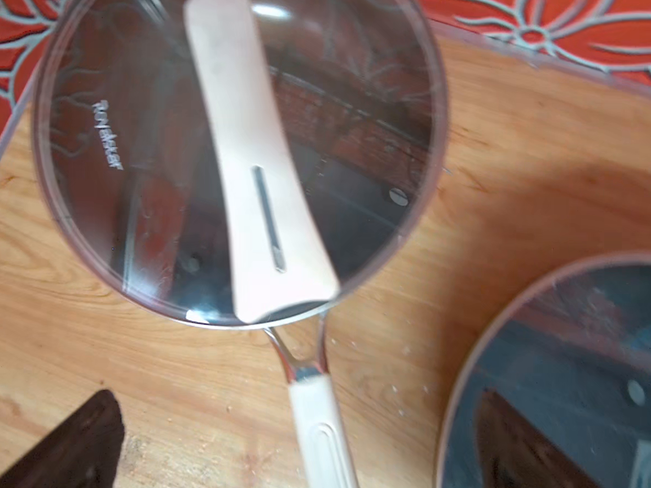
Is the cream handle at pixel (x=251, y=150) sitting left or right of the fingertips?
left
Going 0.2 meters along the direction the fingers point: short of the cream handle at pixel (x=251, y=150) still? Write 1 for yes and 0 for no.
0
